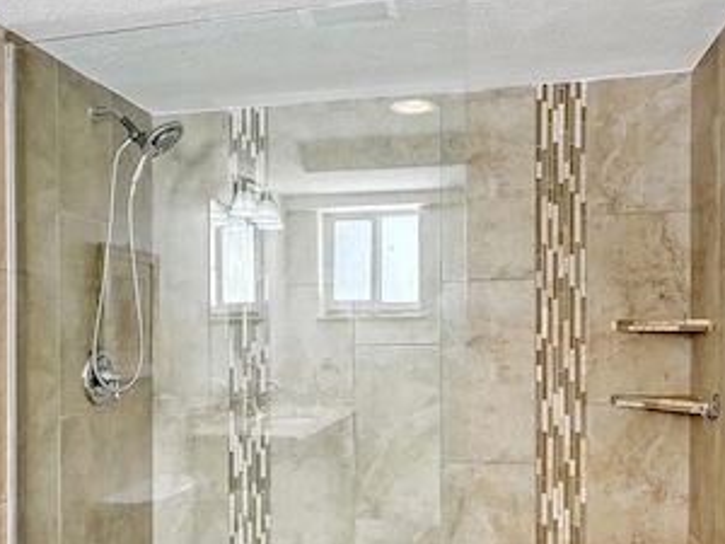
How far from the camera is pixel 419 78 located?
210cm

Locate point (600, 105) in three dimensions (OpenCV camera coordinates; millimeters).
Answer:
(764, -538, 2816)

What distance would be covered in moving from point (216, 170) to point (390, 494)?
970 mm

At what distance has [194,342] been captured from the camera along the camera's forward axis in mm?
2215

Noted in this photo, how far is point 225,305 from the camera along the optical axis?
218cm

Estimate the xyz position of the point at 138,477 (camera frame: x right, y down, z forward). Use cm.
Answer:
(-63, 58, 226)

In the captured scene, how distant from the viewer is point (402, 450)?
7.02ft

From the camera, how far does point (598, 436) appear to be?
9.08 ft

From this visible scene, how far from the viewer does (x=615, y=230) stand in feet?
9.15

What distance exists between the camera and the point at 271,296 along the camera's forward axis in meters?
2.16

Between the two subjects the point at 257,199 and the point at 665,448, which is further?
the point at 665,448

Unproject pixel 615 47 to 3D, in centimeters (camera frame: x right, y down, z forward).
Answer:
(73, -65, 254)

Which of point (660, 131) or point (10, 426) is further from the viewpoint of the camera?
point (660, 131)

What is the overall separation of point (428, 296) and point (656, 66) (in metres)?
1.20

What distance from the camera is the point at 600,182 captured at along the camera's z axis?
2.80 meters

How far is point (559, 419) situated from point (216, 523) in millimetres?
1204

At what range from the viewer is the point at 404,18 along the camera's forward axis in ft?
6.65

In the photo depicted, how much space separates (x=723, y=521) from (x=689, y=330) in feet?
1.78

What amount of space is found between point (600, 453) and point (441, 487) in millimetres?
836

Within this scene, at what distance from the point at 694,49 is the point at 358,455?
1.56 m

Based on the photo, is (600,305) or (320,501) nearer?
(320,501)
